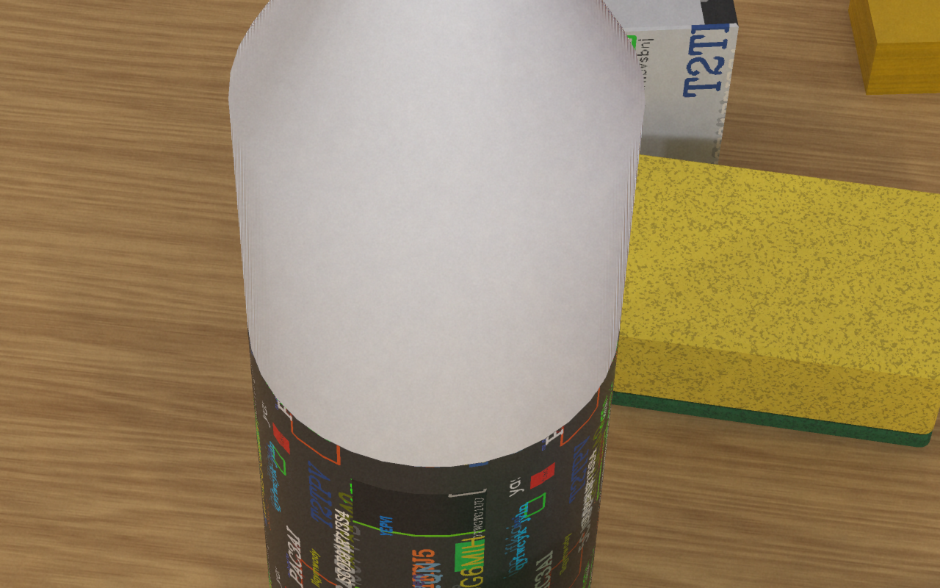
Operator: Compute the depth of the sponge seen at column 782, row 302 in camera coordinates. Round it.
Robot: 0.73 meters
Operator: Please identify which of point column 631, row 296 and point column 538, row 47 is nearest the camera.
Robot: point column 538, row 47
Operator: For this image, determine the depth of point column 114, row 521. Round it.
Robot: 0.72 meters
